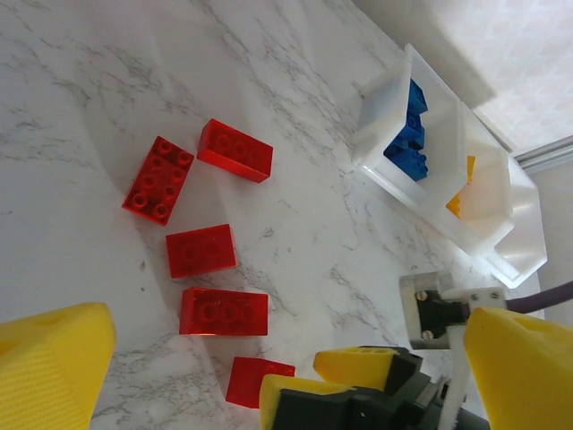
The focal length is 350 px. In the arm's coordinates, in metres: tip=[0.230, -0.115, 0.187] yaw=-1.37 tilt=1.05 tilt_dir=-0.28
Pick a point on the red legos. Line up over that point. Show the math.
Red legos: at (201, 250)
Spot straight below the gripper: (118, 334)
Error right in the picture ≈ 0.043 m
Error up in the picture ≈ 0.059 m
Picture right, in the arm's axes = (cos(yaw), sin(yaw)) = (cos(-1.37), sin(-1.37)) = (0.199, -0.980)
Picture up, in the arm's axes = (-sin(yaw), cos(yaw)) = (0.980, 0.199)
Move = error right · picture right + error up · picture up = 0.043 · (0.199, -0.980) + 0.059 · (0.980, 0.199) = (0.066, -0.030) m
New position = tip + move = (0.230, -0.115) + (0.066, -0.030) = (0.296, -0.145) m
Distance to move = √(0.066² + (-0.030)²) = 0.072 m
Lined up before the move (within 0.02 m)? 0.072 ≥ 0.02, so no
